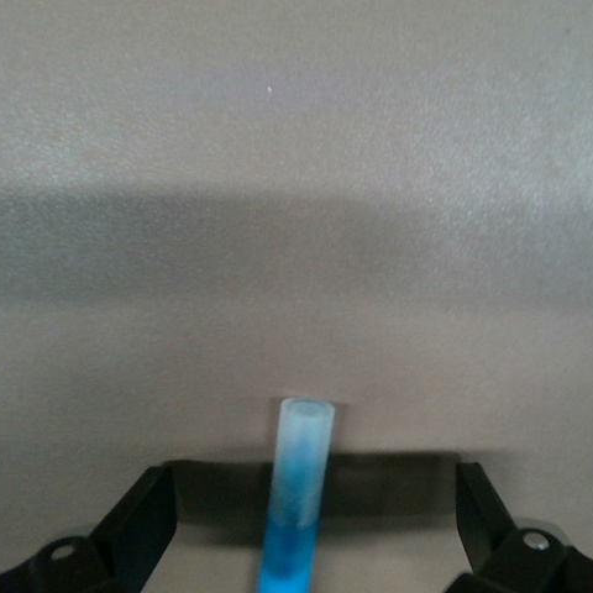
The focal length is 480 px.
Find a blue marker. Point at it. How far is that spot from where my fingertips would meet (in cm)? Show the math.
Where the fingertips would meet: pixel (316, 472), depth ≈ 16.4 cm
Blue marker: pixel (308, 419), depth ≈ 13.6 cm
Forward = object depth - fingertip depth = 13.6 - 16.4 = -2.8 cm
Right of the fingertips ≈ 0.0 cm
Down from the fingertips ≈ -2.5 cm
Straight-line distance = √(forward² + right² + down²) = √((-2.8)² + 0.0² + (-2.5)²) = 3.8 cm
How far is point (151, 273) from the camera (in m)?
0.133
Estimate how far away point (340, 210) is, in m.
0.131
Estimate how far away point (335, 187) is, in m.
0.130
